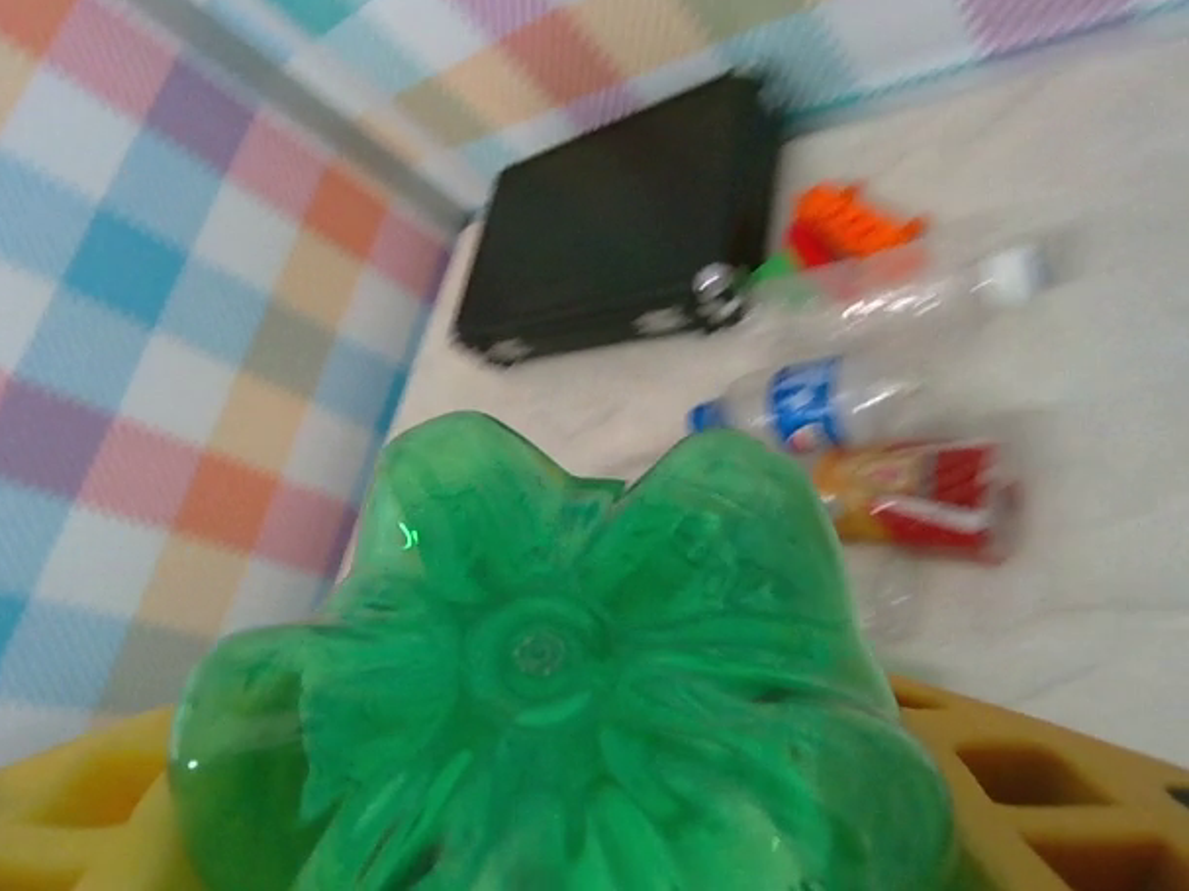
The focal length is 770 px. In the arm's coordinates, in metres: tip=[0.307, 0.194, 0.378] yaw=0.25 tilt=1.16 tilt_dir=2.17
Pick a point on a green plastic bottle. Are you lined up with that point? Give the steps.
Green plastic bottle: at (565, 684)
Spot straight below the gripper: (1102, 861)
Gap right in the picture ~ 0.019 m (as if seen from straight overhead; perspective puts the point's pixel left of the landing spot)
Gap up in the picture ~ -0.005 m (as if seen from straight overhead; perspective puts the point's pixel above the landing spot)
Picture right, in the arm's axes = (cos(yaw), sin(yaw)) = (cos(0.25), sin(0.25)) = (0.969, 0.247)
Picture up, in the arm's axes = (-sin(yaw), cos(yaw)) = (-0.247, 0.969)
Move = gap right * picture right + gap up * picture up = 0.019 * (0.969, 0.247) + (-0.005) * (-0.247, 0.969) = (0.020, 0.000) m
Goal = tip + move = (0.307, 0.194) + (0.020, 0.000) = (0.327, 0.194) m
Distance to move = sqrt(0.020**2 + 0.000**2) = 0.02000 m
Lined up (within 0.02 m)? 0.02000 >= 0.02, so no
